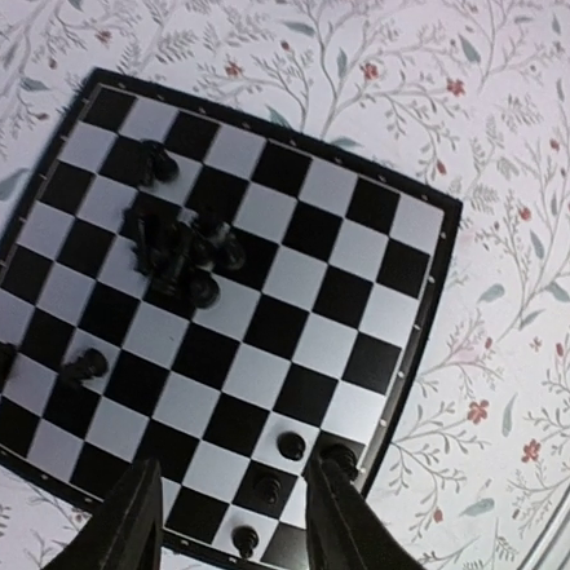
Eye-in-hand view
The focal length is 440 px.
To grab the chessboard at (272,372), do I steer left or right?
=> Right.
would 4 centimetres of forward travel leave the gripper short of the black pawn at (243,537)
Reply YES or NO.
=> YES.
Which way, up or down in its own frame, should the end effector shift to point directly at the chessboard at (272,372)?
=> Down.
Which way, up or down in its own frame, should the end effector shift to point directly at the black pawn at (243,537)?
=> Down.
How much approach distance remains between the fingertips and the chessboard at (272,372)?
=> Approximately 0.136 metres.
